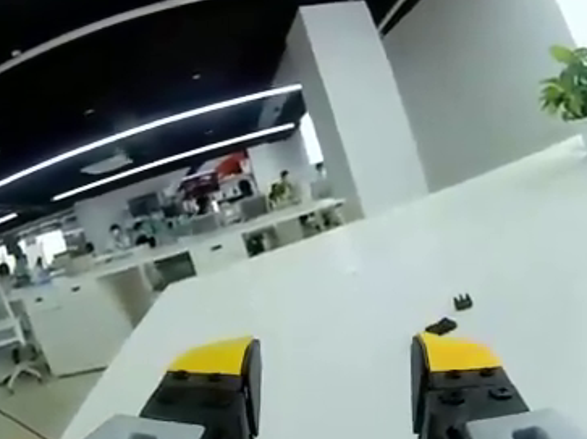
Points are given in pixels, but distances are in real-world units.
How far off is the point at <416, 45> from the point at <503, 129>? About 1426 millimeters
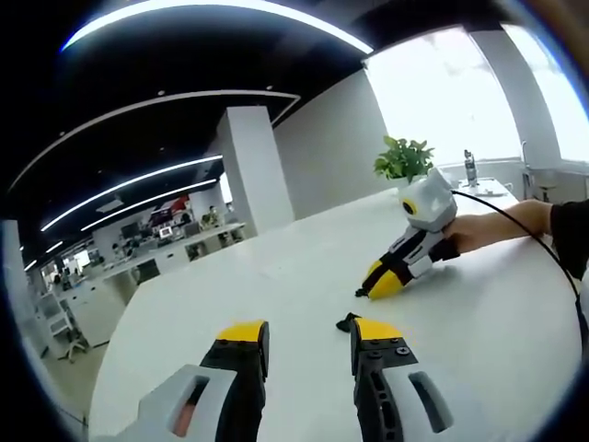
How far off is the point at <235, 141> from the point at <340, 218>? About 2533 millimeters
